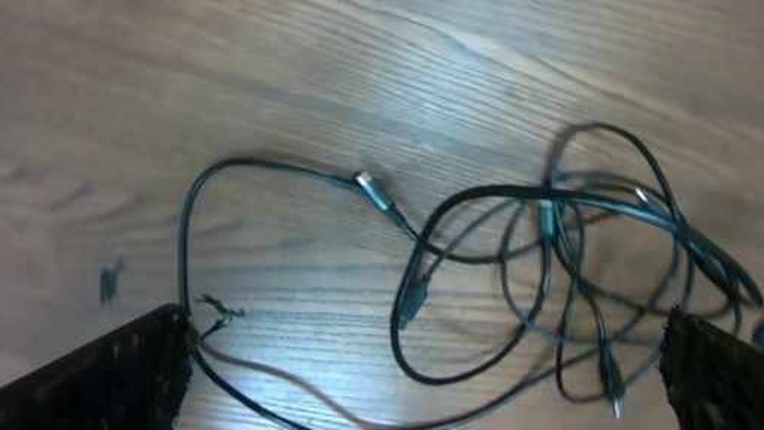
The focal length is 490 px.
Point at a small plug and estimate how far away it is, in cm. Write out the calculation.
Pixel: (414, 297)
Endpoints: (399, 327), (425, 276)
Apparent span = sqrt((425 - 399)**2 + (327 - 276)**2) = 57 px
Actual span ~ 4.1 cm
Depth = focal length * actual span / apparent span = 490 * 4.1 / 57 = 35.2 cm
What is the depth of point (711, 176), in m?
0.37
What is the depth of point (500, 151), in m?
0.34
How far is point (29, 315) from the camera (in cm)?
30.8
